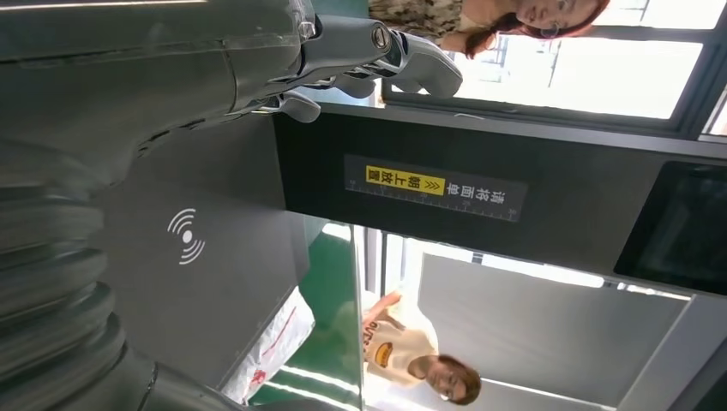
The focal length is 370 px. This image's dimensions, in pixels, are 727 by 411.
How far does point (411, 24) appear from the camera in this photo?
93.2 centimetres
